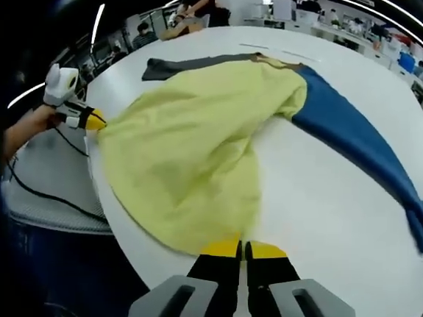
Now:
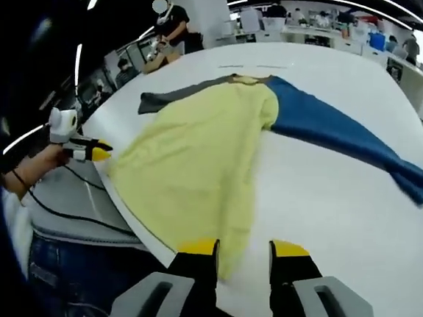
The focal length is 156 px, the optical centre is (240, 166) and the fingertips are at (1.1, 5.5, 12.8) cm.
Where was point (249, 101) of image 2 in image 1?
[273, 85]
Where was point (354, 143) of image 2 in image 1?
[378, 162]
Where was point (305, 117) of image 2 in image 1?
[333, 118]
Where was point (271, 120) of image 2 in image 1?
[294, 110]
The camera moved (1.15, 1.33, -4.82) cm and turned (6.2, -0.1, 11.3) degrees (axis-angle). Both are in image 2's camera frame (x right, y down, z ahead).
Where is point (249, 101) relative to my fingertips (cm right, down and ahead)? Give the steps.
Same point in image 1: (273, 85)
Lens distortion: too large to triangulate
Depth ≈ 29.0 cm
Right of the camera ≈ 1.6 cm
Down from the camera ≈ -12.9 cm
Offset = (right, down, depth) - fingertips = (1.6, -12.9, 29.0) - (1.1, 5.5, 12.8) = (0.5, -18.4, 16.2) cm
Is that point where the fingertips would close? no
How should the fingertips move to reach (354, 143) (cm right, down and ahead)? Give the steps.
Same point in image 1: (378, 162)
Lens distortion: too large to triangulate
Depth ≈ 17.2 cm
Right of the camera ≈ 15.6 cm
Down from the camera ≈ -3.3 cm
Offset = (right, down, depth) - fingertips = (15.6, -3.3, 17.2) - (1.1, 5.5, 12.8) = (14.5, -8.8, 4.4) cm
Is that point where the fingertips would close? no
